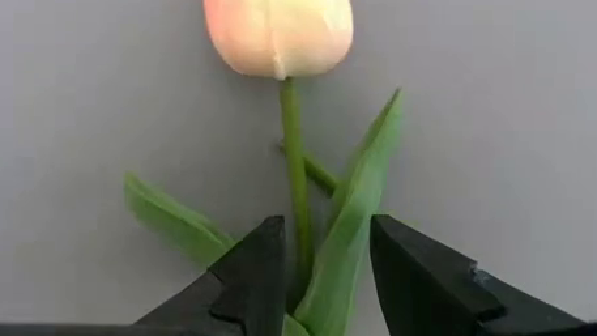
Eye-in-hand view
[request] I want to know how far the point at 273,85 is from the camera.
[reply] 10.5 cm
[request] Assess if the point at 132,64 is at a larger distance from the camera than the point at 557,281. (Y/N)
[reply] N
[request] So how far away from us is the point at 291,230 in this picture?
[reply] 11.1 cm
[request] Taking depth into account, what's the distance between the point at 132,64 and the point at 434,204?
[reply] 9.0 cm
